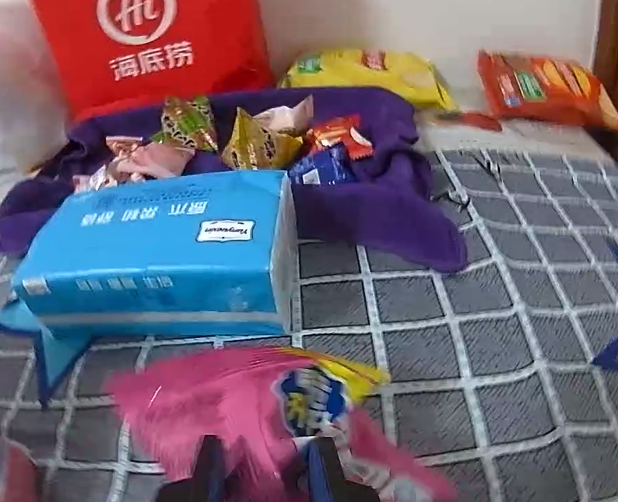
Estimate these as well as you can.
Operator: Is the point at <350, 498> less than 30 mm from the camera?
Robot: No.
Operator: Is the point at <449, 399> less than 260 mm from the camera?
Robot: Yes.
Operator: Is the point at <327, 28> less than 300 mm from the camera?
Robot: No.
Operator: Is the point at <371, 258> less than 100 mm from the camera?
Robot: No.
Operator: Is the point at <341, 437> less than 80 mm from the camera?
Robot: No.
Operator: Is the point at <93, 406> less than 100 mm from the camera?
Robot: No.
